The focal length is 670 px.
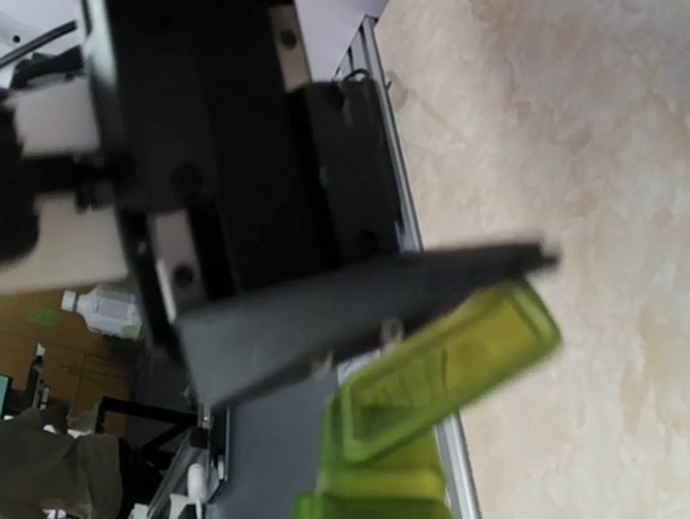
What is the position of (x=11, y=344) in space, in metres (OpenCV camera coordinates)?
(-2.400, 0.611, 4.551)

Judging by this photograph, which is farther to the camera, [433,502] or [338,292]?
[338,292]

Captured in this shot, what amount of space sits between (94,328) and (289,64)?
34.40 inches

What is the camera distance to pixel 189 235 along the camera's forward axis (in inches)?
6.36

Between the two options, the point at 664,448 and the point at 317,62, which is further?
the point at 317,62

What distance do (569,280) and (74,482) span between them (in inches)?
104.40

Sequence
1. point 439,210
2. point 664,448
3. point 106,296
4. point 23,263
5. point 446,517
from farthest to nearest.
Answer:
point 106,296 → point 439,210 → point 664,448 → point 23,263 → point 446,517

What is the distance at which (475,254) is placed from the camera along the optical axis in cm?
10.7

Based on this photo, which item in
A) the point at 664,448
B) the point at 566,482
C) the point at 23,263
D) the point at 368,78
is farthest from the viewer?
the point at 368,78

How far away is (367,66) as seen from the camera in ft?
2.161

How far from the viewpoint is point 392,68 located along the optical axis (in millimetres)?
594

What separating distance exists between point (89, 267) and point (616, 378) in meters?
0.204

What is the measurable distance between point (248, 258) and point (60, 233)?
4.8 cm

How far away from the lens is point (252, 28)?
170 millimetres

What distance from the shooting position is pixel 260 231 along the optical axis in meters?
0.163

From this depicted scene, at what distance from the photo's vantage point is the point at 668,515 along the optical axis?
21.7 centimetres

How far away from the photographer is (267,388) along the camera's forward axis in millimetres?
138

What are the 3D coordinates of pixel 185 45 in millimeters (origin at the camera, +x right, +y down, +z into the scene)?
(-37, -50, 151)

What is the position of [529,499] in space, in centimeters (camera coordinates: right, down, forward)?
(8.2, 10.8, 28.6)

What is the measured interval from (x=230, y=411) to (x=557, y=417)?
567mm

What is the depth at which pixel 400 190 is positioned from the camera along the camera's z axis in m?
0.506

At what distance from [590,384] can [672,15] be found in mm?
170

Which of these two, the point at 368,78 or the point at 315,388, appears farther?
the point at 368,78
